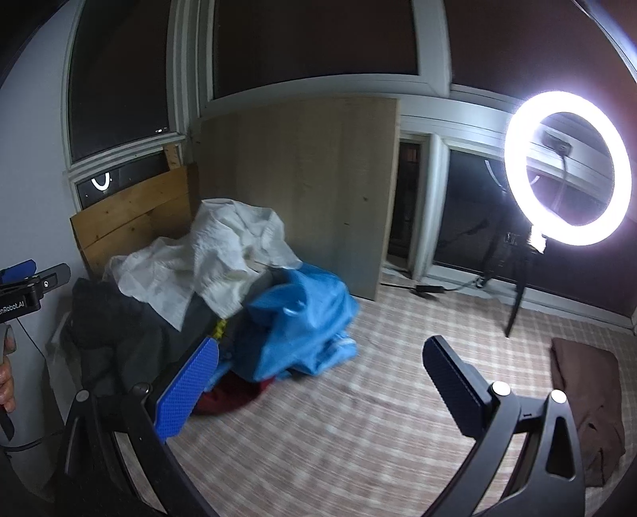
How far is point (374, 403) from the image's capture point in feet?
1.003

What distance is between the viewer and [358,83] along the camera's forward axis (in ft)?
1.247

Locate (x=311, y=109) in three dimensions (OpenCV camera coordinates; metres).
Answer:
(-0.012, -0.301, 0.402)

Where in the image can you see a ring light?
(567, 167)

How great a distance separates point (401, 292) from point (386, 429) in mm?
313

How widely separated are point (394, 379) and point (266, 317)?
0.216 m

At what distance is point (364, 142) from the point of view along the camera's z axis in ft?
1.284

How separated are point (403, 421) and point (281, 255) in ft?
1.191

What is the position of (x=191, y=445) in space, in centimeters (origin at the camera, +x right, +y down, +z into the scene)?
(-18.3, 25.8, 24.7)

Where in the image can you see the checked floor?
[358, 418]

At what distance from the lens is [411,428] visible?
10.35 inches

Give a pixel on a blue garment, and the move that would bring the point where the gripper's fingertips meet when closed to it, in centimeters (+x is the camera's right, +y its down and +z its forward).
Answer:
(299, 318), offset (-2.7, 3.4, 19.7)

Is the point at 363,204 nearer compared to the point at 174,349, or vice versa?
the point at 174,349

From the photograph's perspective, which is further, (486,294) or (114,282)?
(486,294)

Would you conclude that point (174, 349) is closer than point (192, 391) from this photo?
No

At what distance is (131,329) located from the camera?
284mm

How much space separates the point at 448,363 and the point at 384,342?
0.345 metres

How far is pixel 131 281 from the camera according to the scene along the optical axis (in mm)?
309

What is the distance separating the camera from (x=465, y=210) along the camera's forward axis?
19.53 inches

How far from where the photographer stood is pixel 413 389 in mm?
318
